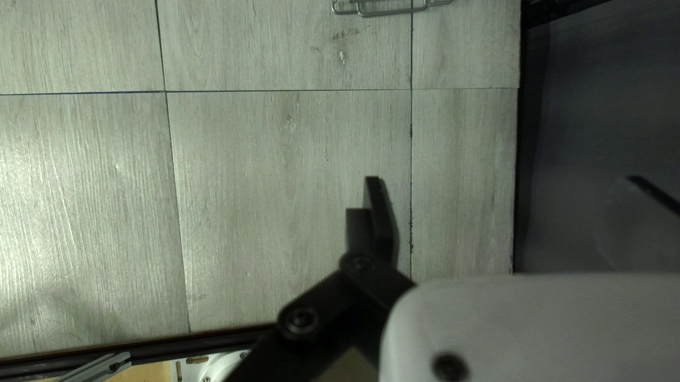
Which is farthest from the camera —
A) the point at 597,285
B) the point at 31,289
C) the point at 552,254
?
the point at 552,254

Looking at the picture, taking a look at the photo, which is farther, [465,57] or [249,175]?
[465,57]

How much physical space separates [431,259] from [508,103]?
24.8 cm

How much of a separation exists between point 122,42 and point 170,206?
195 mm

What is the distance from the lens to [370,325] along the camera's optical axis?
0.363 feet

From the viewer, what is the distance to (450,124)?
53.1 centimetres

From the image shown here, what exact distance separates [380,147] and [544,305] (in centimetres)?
44.6

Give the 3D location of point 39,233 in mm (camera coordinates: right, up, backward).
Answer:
(-350, -50, -445)

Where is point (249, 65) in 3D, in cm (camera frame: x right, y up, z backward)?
(-10.9, 15.2, -46.3)

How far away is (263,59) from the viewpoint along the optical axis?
0.47 m

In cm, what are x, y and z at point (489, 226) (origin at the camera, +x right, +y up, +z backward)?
(22.0, -5.3, -57.0)

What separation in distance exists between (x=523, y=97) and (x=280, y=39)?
34.8 centimetres

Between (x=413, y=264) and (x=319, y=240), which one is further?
(x=413, y=264)

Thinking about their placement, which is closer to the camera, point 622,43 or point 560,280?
point 560,280

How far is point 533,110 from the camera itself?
61.7 cm

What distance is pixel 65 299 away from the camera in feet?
1.52

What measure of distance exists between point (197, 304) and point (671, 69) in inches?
24.48

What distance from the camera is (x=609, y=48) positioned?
1.627ft

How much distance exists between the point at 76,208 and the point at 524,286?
50.7 cm

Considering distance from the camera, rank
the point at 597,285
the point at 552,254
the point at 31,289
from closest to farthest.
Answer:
the point at 597,285 < the point at 31,289 < the point at 552,254

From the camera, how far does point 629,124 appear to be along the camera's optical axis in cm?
47.1

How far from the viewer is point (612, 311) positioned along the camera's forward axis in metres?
0.07

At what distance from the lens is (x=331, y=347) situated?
0.339ft
